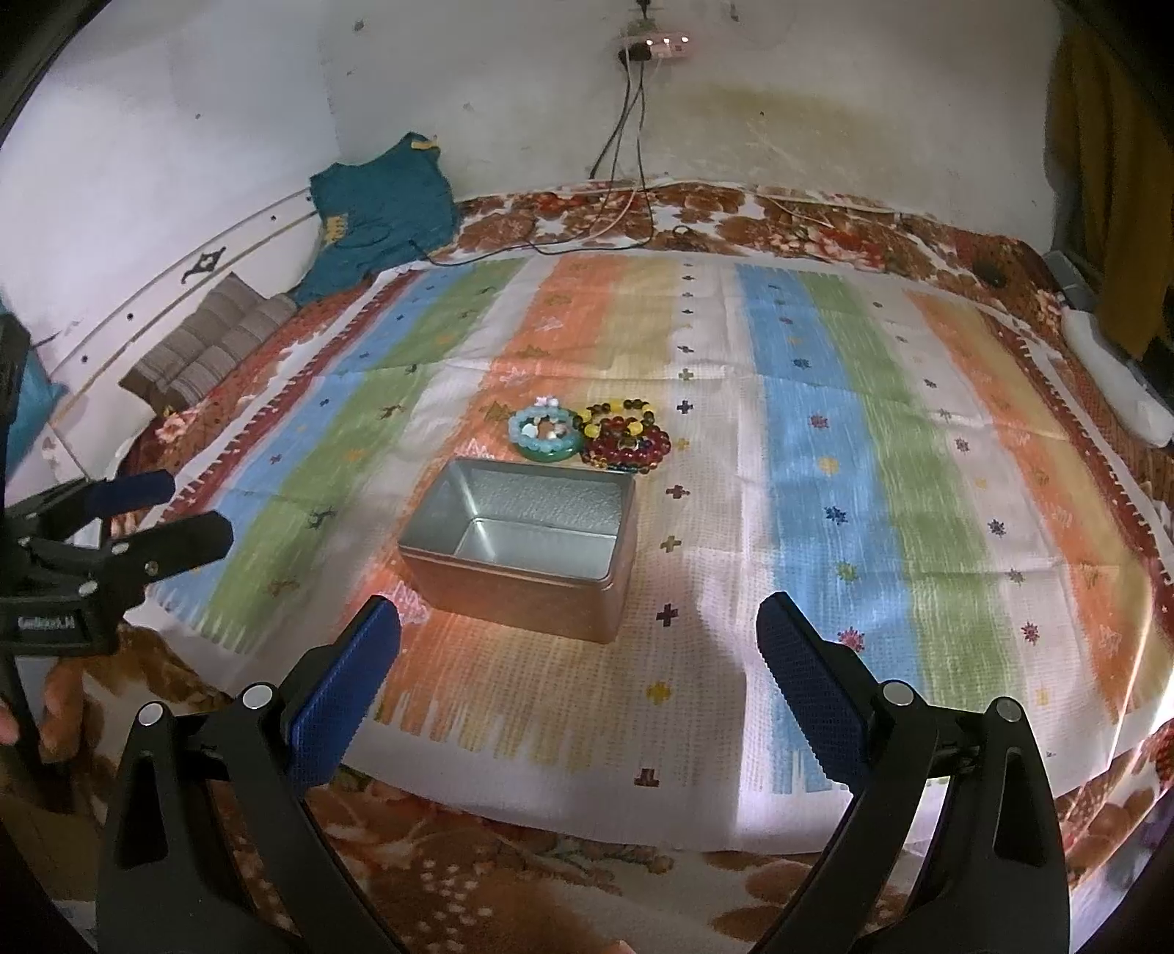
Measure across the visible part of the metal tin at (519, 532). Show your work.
Actual size ≈ 11.2 cm
Edges: (502, 623), (532, 464)
Size in pixels = sqrt((532 - 502)^2 + (623 - 464)^2) = 162 px
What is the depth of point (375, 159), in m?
0.971
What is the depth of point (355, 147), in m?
0.971
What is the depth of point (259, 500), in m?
0.399
